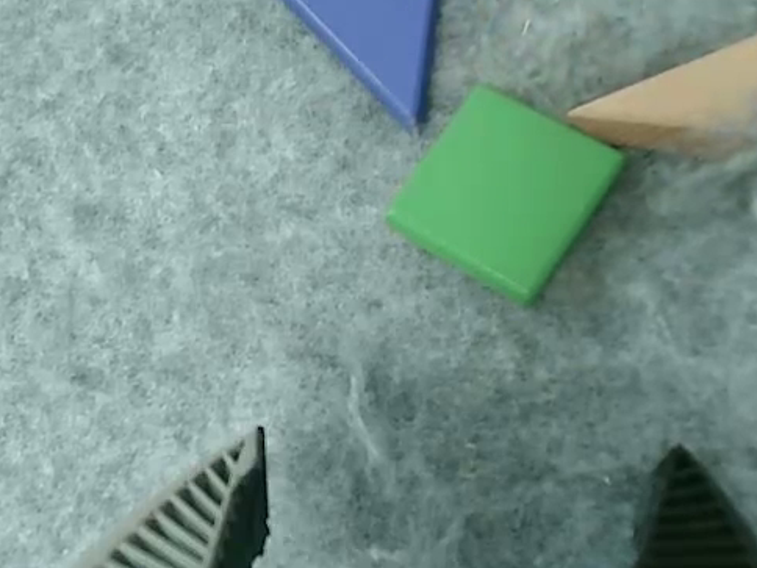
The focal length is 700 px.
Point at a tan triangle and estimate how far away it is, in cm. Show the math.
Location: (701, 96)
Opposite edges: (685, 64), (723, 158)
Apparent span = sqrt((723 - 685)**2 + (158 - 64)**2) = 101 px
Real span ~ 2.0 cm
Distance from the camera = focal length * real span / apparent span = 700 * 2.0 / 101 = 13.9 cm
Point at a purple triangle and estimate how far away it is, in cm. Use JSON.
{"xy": [373, 33], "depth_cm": 15.7}
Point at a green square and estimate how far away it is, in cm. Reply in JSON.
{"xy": [509, 191], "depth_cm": 14.3}
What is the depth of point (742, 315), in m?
0.137
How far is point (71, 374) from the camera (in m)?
0.172
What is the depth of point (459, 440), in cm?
14.6
